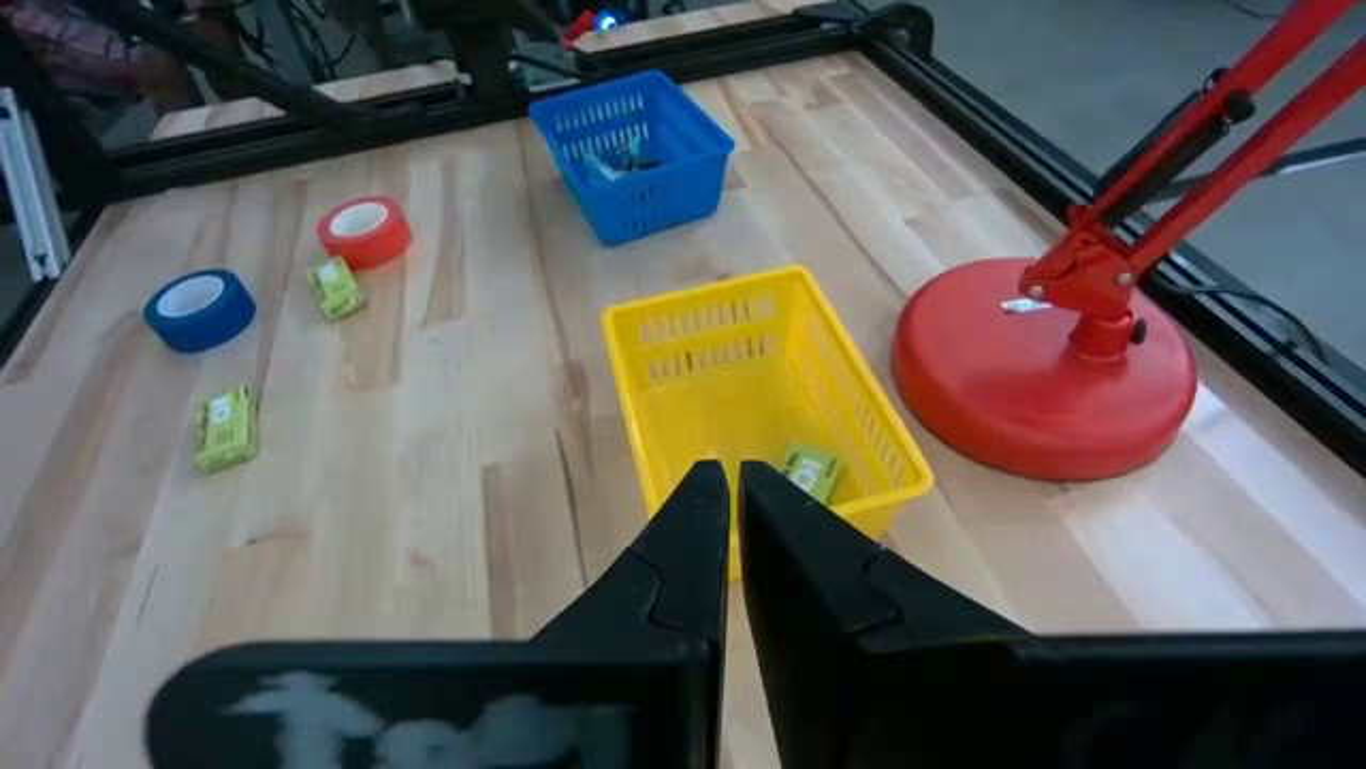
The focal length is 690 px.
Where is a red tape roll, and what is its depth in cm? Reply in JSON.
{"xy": [363, 231], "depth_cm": 48.7}
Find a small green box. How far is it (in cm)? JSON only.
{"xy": [225, 441], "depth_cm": 38.2}
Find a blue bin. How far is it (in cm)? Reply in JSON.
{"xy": [637, 107], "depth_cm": 55.4}
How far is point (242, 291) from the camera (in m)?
0.47
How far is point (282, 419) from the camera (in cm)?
40.1
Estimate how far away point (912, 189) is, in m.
0.51
